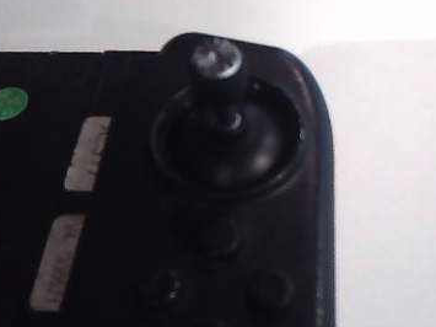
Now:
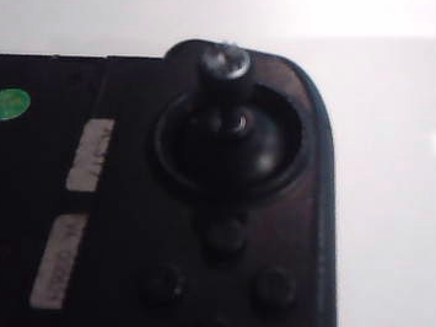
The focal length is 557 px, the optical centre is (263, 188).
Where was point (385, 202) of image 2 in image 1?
[406, 249]
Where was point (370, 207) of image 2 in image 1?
[389, 252]
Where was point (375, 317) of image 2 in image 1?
out of view
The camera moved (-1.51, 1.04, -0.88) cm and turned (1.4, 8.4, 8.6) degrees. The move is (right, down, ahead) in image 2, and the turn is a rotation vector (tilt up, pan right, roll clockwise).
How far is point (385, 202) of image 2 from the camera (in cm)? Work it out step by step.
In image 1: (406, 249)
Lens distortion: small
Without the rotation = (406, 249) rotated by (-1.4, -8.4, -8.6) degrees = (330, 245)
Shift in x = 330 − 385 = -55 px
Pixels from centre = 330 − 263 = 67 px
Depth = (focal length × move right − pixels from centre × move ahead) ÷ shift = (557 × (-1.51) − 67 × (-0.88)) ÷ (-55) = (-841.07 − (-58.96)) ÷ (-55) = -782.11 ÷ (-55) = 14.2 cm
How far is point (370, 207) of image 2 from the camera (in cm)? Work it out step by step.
In image 1: (389, 252)
Lens distortion: small
Without the rotation = (389, 252) rotated by (-1.4, -8.4, -8.6) degrees = (315, 251)
Shift in x = 315 − 370 = -55 px
Pixels from centre = 315 − 263 = 52 px
Depth = (focal length × move right − pixels from centre × move ahead) ÷ shift = (557 × (-1.51) − 52 × (-0.88)) ÷ (-55) = (-841.07 − (-45.76)) ÷ (-55) = -795.31 ÷ (-55) = 14.5 cm
